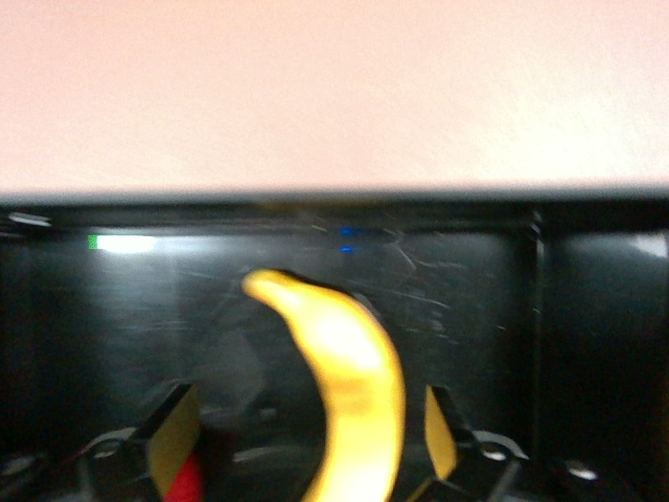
Operator: What depth does the camera see the banana at (inches)? Answer 'can't see it' if you can't see it.
Robot: 7.7 in
Operator: How long would a straight line from the point at 344,295 to the box floor @ 470,294 be (inches)? Answer 'can't see it' if you can't see it.
Robot: 2.7 in
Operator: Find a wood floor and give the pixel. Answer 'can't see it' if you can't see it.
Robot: can't see it
